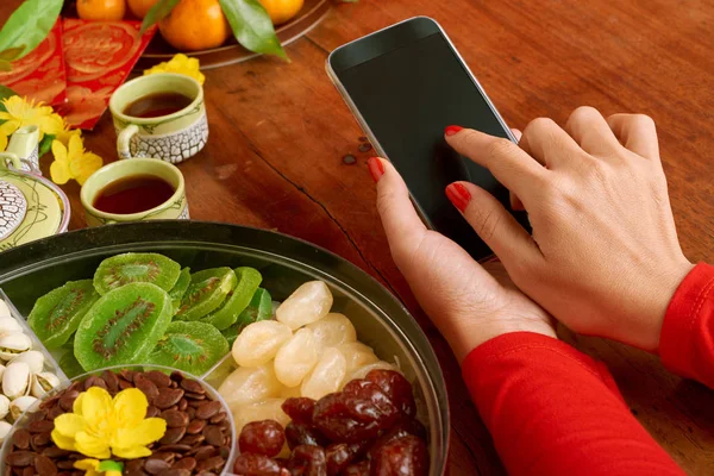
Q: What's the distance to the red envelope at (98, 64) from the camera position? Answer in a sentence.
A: The red envelope at (98, 64) lies at roughly 837mm from the camera.
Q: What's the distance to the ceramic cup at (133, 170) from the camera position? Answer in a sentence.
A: The ceramic cup at (133, 170) lies at roughly 707mm from the camera.
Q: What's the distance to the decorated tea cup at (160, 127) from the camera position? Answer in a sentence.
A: The decorated tea cup at (160, 127) lies at roughly 742mm from the camera.
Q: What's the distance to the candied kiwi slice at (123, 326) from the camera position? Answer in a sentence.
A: The candied kiwi slice at (123, 326) lies at roughly 617mm from the camera.
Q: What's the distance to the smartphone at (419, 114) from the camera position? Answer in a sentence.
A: The smartphone at (419, 114) lies at roughly 698mm from the camera.
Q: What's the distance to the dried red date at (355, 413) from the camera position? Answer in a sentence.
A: The dried red date at (355, 413) lies at roughly 540mm from the camera.
